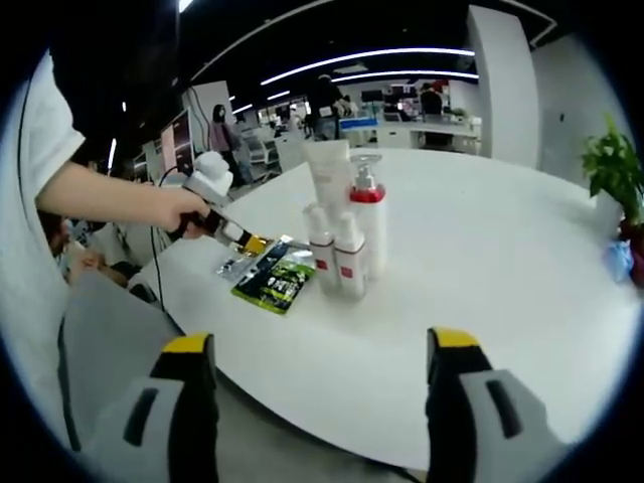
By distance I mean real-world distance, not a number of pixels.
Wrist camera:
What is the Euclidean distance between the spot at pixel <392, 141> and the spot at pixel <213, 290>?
2333 mm

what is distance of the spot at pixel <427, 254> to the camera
310 mm

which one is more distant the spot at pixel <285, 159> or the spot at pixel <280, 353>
the spot at pixel <285, 159>

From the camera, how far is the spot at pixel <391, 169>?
705 mm

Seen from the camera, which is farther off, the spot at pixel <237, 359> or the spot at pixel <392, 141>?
the spot at pixel <392, 141>

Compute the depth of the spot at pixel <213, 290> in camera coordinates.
328 mm

